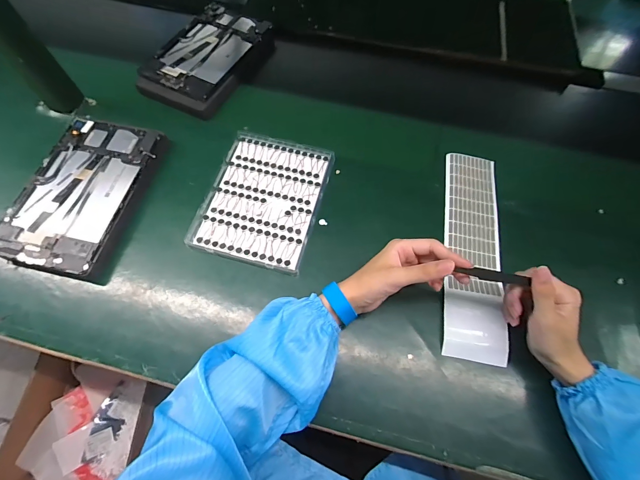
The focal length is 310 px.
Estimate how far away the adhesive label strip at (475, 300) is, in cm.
45.2
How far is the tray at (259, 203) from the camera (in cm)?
47.7
